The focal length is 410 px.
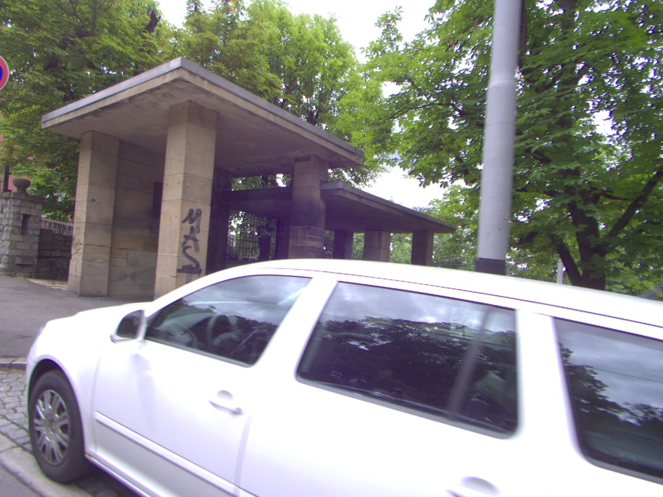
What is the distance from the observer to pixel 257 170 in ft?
31.6

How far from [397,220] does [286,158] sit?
361 cm

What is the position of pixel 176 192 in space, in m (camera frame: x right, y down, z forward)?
(-2.21, -0.77, 5.74)

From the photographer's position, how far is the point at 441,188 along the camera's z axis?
11427 mm

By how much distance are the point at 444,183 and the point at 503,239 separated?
8367 millimetres

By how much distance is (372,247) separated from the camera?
10.5 m

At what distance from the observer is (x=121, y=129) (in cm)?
717

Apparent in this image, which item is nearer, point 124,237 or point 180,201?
point 180,201

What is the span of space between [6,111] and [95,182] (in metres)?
3.52

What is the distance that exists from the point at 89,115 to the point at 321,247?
15.1 feet

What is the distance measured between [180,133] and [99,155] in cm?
278

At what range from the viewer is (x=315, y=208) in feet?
26.4

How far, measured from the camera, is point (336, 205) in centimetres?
905

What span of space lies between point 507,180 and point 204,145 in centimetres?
424

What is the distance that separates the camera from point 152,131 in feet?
23.6

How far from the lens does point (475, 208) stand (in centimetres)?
1380

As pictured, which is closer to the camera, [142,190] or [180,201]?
[180,201]

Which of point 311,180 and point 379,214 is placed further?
point 379,214

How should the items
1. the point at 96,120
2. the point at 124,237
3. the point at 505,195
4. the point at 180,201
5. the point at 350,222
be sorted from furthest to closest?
the point at 350,222 > the point at 124,237 > the point at 96,120 > the point at 180,201 > the point at 505,195

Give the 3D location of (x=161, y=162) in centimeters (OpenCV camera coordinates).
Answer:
(-374, -182, 886)

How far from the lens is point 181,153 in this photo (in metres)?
5.74

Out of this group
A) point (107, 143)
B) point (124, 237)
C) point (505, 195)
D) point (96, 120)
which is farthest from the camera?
point (124, 237)

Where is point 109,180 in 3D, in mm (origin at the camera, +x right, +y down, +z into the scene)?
(-4277, -1260, 7711)
